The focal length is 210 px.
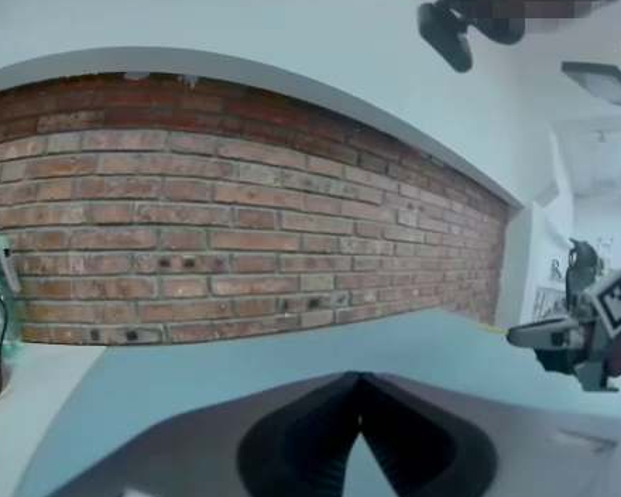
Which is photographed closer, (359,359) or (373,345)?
(359,359)

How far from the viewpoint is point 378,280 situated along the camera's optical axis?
28.13 inches

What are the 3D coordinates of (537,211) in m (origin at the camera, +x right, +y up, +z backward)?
(1.589, 0.329, -1.021)

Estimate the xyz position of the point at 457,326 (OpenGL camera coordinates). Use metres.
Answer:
(0.522, -0.277, -0.618)

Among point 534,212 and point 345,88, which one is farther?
point 534,212

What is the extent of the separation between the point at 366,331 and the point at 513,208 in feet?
4.88

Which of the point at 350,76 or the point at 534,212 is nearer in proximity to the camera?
the point at 350,76

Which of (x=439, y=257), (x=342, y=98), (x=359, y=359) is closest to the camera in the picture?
(x=359, y=359)

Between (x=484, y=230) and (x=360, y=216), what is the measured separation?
0.93m

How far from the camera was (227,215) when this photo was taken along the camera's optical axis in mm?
528

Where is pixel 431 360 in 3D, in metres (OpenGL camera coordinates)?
(0.289, -0.275, -0.426)

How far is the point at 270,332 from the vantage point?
1.899ft

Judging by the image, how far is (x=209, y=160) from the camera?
19.79 inches

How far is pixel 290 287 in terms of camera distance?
596mm

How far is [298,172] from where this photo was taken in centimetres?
58.9

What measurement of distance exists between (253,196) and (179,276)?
0.856 feet

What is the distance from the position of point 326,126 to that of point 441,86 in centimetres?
47.9

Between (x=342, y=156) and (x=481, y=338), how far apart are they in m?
0.74

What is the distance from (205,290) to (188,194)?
0.758 ft

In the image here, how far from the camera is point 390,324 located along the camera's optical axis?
66.8 centimetres

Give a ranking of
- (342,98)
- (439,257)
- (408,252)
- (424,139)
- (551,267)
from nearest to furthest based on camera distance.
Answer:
(342,98), (424,139), (408,252), (439,257), (551,267)

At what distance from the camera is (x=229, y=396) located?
12.98 inches

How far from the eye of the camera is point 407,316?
73.6 cm
